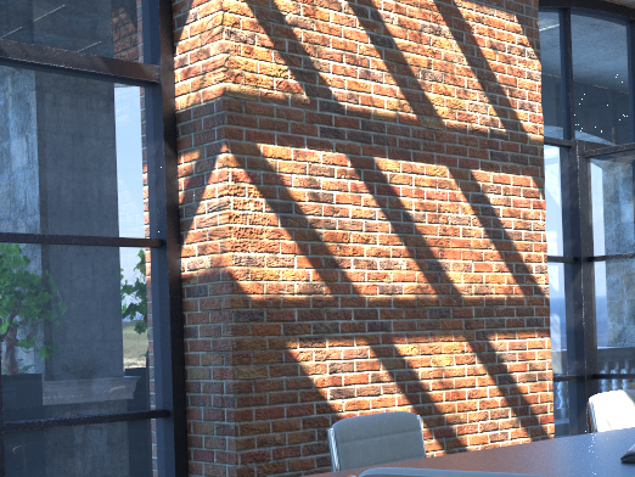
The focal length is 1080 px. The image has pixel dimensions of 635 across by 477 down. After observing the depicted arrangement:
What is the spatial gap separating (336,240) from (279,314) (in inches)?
21.1

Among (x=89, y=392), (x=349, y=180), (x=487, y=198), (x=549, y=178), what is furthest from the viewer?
(x=549, y=178)

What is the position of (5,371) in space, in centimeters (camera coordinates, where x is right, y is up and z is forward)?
(-137, -59, 479)

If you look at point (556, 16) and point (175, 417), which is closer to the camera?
point (175, 417)

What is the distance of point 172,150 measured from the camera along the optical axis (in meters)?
5.37

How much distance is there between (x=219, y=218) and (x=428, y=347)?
1.48m

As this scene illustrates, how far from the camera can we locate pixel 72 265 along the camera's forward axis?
5053 mm

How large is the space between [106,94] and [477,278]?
7.59 ft

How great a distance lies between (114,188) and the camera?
524 centimetres

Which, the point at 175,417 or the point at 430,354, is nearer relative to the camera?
the point at 175,417

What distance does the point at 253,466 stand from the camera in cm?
502

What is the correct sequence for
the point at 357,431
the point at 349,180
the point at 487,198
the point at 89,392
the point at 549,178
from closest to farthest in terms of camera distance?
1. the point at 357,431
2. the point at 89,392
3. the point at 349,180
4. the point at 487,198
5. the point at 549,178

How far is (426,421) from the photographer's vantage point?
5799mm

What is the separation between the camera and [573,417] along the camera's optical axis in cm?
745

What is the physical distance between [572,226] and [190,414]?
3.51 m

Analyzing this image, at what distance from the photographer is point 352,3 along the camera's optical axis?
5714 millimetres

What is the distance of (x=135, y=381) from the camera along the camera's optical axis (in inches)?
205

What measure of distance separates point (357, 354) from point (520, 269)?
1.43m

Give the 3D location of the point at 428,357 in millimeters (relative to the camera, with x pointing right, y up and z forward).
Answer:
(610, -649, 5855)

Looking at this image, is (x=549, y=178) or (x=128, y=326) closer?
(x=128, y=326)

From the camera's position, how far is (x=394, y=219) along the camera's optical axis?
19.0 ft

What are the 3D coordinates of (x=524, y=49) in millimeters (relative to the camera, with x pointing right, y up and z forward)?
(1268, 1149, 6646)

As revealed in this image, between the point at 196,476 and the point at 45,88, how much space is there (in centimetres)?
195
